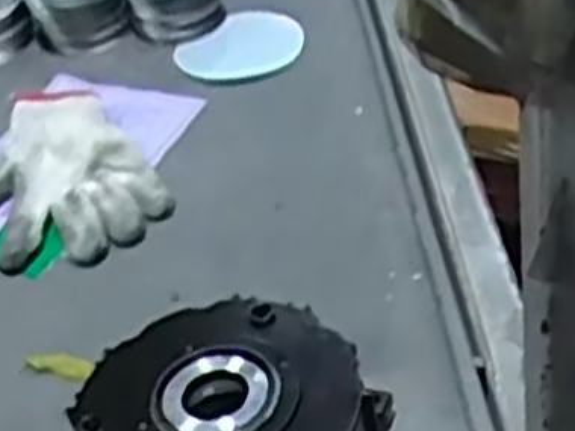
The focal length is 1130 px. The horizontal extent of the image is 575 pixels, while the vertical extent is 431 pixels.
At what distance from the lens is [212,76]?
100.6 cm

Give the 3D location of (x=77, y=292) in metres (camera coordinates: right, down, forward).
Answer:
(-0.148, 0.056, 0.823)

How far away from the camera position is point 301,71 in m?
1.005

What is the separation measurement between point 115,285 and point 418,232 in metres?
0.221

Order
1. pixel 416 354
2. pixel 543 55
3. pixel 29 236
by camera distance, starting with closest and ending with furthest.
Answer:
pixel 543 55 < pixel 416 354 < pixel 29 236

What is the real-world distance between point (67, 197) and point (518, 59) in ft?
1.781

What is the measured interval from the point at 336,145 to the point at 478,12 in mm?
502

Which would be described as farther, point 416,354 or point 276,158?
point 276,158

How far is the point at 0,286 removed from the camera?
0.833 m

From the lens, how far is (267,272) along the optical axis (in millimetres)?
808

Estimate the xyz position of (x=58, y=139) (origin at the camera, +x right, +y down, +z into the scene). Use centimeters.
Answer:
(-18.0, -5.9, 92.5)

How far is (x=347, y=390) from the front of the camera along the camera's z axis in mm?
649

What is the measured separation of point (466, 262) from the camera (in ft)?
2.558

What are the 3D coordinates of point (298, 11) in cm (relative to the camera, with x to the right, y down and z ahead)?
(1.2, -18.8, 107.0)

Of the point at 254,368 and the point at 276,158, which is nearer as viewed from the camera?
the point at 254,368

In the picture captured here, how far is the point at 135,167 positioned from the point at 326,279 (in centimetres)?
20.2

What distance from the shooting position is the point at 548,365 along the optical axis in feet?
1.625

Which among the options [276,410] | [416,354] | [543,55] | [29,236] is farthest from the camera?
[29,236]

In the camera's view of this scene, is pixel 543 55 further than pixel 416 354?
No

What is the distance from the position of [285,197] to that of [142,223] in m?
0.107

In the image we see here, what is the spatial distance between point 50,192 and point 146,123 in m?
0.116

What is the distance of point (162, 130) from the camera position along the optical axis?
3.125 feet

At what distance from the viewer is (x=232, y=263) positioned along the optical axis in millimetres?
829
